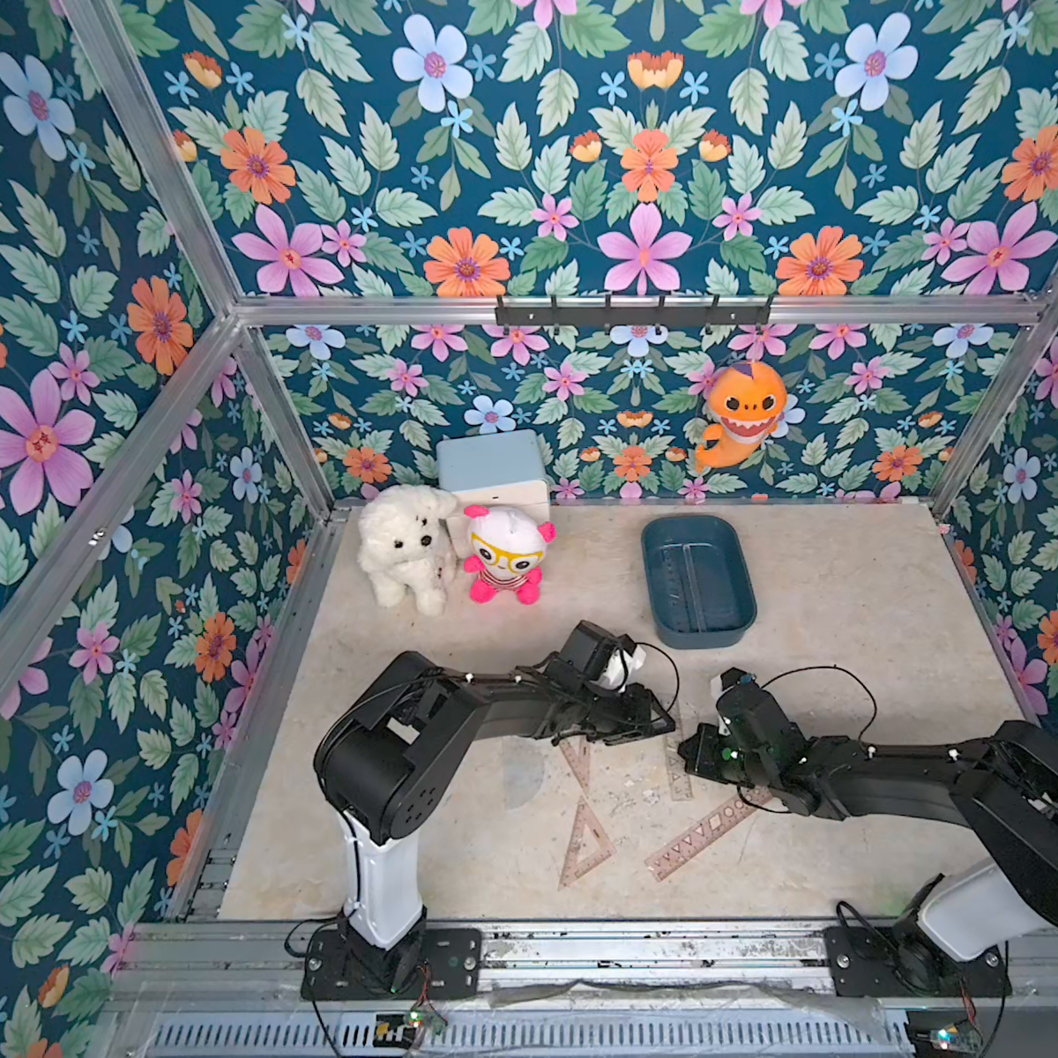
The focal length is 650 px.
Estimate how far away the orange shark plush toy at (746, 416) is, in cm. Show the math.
Endpoints: (712, 412), (779, 421)
True size ≈ 10.5 cm
Size in the image = √((779 - 712)² + (421 - 412)²) = 68 px
Depth = focal length × true size / size in the image = 650 × 10.5 / 68 = 100.4 cm
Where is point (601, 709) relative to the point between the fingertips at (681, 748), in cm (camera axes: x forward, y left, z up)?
-9.1, 11.3, 7.7
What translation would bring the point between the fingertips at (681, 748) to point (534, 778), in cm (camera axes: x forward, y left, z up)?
-1.9, 20.6, -3.5
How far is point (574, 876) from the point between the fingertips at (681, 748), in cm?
22.2
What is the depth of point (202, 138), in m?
0.79
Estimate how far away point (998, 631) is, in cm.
109.8
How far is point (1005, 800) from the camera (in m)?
0.47
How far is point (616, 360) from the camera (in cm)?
104.3
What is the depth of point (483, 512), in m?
0.97
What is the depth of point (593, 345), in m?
1.02
